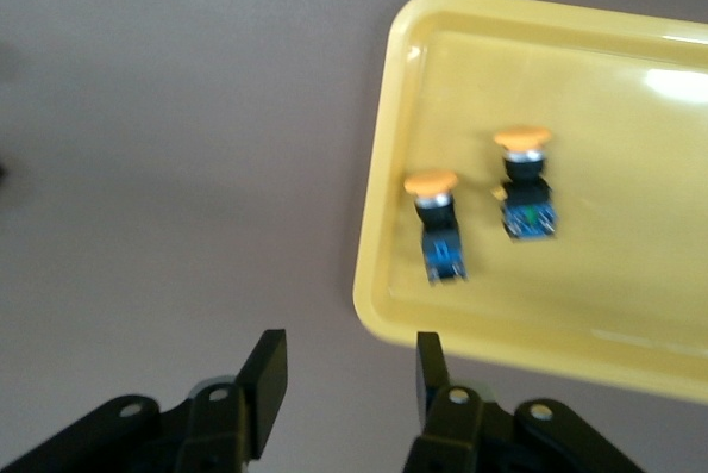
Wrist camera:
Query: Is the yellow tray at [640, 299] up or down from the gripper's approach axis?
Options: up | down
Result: down
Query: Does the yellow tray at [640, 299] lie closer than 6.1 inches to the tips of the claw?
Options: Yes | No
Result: No
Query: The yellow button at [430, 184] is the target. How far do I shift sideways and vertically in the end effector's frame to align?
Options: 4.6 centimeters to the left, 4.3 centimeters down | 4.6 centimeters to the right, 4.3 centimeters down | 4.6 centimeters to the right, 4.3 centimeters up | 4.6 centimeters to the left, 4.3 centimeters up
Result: 4.6 centimeters to the right, 4.3 centimeters up
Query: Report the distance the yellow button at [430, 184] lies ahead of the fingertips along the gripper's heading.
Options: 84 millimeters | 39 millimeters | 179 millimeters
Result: 179 millimeters
